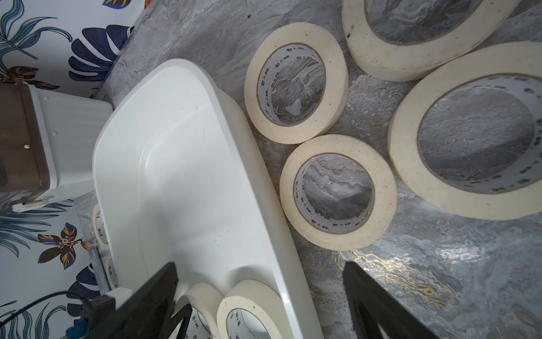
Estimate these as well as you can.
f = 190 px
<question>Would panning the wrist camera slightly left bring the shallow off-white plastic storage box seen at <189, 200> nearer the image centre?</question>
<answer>Yes</answer>
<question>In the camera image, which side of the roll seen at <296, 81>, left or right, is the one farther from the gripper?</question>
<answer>Right</answer>
